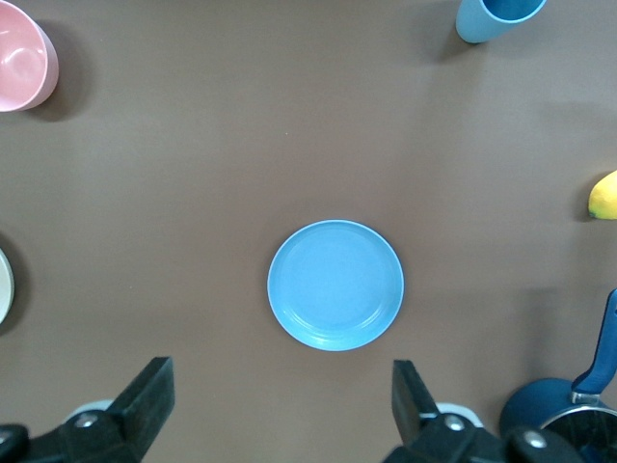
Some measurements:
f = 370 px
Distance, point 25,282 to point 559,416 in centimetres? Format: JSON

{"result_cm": 80.9}

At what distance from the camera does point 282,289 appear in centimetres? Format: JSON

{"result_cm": 56.3}

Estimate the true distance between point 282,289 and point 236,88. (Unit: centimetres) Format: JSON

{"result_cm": 30.0}

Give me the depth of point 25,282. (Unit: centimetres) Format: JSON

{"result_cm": 57.9}

